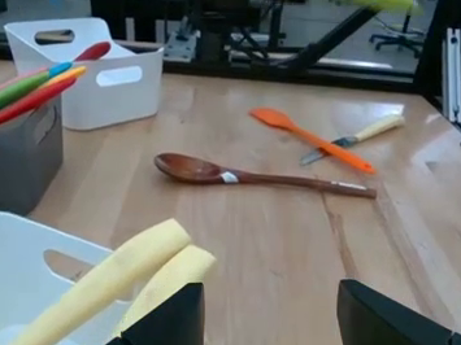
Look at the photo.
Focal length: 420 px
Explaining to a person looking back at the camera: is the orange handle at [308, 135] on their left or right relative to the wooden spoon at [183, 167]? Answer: left
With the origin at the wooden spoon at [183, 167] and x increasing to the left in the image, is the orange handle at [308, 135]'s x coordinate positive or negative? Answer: negative
